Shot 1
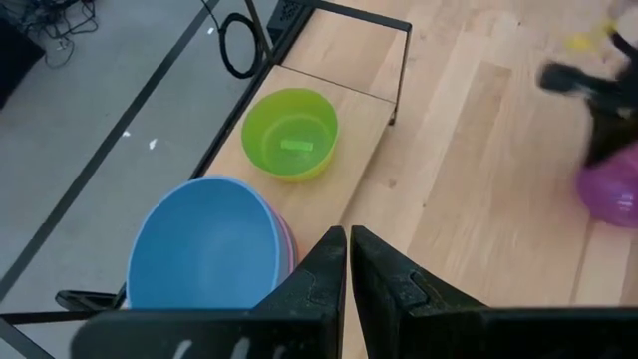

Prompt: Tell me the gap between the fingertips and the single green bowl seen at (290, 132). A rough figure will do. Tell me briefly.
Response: I'd put it at 35 cm.

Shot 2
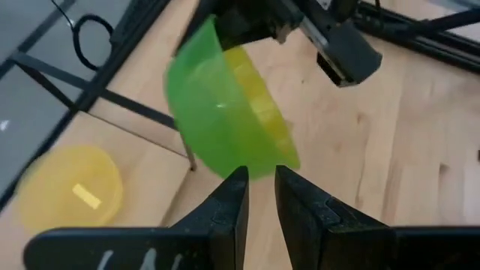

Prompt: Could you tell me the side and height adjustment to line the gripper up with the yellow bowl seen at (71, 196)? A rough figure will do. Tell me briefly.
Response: Needs 24 cm left and 13 cm down to point at the yellow bowl seen at (71, 196).

